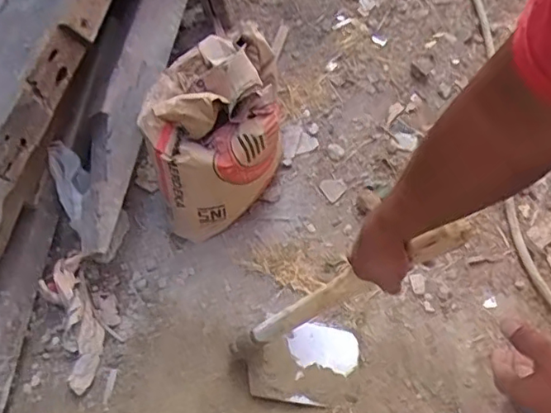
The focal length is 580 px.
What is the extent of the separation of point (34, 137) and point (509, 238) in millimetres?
1057

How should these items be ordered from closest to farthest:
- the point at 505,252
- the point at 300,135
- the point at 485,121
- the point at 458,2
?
the point at 485,121
the point at 505,252
the point at 300,135
the point at 458,2

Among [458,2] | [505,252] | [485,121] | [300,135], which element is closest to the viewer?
[485,121]

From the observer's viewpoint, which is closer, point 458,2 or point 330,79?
point 330,79

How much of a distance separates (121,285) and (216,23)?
39.71 inches

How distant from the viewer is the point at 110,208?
46.04 inches

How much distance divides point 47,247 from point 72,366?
0.914 feet

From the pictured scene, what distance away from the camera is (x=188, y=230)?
4.283 ft

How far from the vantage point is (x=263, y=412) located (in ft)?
3.769

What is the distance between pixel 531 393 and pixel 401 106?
117.3 cm

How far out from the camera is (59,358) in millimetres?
1202

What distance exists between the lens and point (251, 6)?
1.820 m

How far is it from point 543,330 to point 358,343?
409mm

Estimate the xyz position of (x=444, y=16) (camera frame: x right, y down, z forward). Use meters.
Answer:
(0.515, -0.584, 1.802)

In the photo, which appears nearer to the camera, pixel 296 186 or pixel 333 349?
pixel 333 349

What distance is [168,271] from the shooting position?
1314 mm

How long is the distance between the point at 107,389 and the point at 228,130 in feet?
1.922

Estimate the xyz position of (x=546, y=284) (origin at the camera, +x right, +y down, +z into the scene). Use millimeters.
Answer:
(606, 175, 1327)

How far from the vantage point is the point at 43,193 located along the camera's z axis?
4.268ft

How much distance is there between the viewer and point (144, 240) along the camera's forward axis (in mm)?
1341

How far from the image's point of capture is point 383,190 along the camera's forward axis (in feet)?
4.672

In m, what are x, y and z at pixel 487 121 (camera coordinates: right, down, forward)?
(0.169, -0.068, 0.471)

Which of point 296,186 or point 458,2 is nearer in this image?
point 296,186
